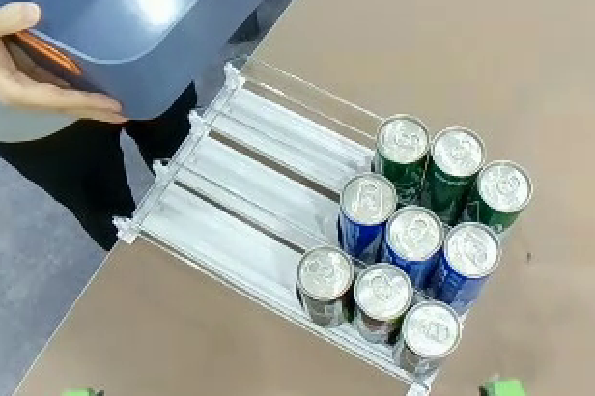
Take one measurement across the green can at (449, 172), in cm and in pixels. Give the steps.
Actual size ≈ 4.5 cm
Edges: (429, 163), (473, 183)
Size in the image = √((473 - 429)² + (183 - 163)²) = 48 px
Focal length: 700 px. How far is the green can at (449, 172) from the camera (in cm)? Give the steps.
Depth = focal length · actual size / size in the image = 700 · 4.5 / 48 = 65.6 cm
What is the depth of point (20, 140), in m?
0.87
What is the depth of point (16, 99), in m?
0.51
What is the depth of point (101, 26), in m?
0.61
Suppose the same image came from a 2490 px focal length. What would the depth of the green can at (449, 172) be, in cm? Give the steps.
Depth = focal length · actual size / size in the image = 2490 · 4.5 / 48 = 233.4 cm
